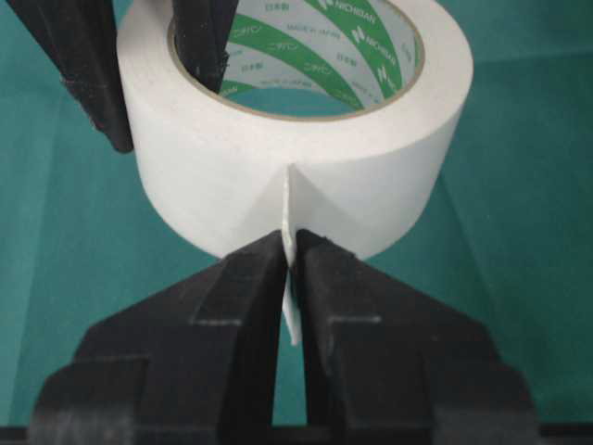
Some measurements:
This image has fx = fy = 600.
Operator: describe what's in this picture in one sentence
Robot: Black gripper fingers are at a white roll of tape with a green and white printed core, over a dark green surface.
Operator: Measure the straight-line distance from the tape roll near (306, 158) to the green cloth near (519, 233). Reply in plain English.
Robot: The Euclidean distance from the tape roll near (306, 158) to the green cloth near (519, 233) measures 252 millimetres.
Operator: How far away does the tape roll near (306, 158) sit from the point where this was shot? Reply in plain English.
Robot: The tape roll near (306, 158) is at a depth of 141 millimetres.
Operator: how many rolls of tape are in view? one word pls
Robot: One
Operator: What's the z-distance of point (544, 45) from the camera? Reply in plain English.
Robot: In camera coordinates, point (544, 45) has a depth of 478 millimetres.
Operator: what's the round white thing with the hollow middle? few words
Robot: A roll of tape
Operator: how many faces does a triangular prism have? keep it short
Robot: Five faces
